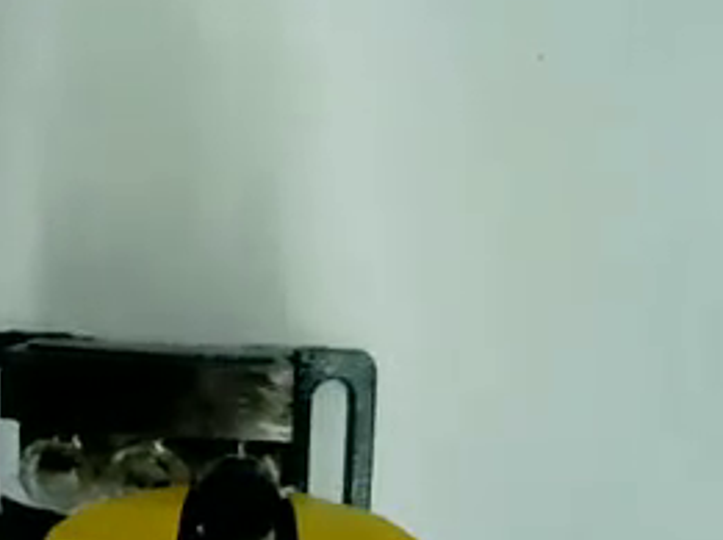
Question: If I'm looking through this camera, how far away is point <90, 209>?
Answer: Looks like 181 millimetres.

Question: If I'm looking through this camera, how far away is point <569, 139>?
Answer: Looks like 218 millimetres.

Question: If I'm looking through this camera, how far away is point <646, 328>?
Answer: Looks like 219 millimetres.

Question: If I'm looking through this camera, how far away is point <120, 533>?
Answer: Looks like 82 millimetres.

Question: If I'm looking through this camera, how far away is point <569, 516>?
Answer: Looks like 206 millimetres.

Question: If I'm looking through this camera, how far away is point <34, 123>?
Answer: Looks like 179 millimetres.

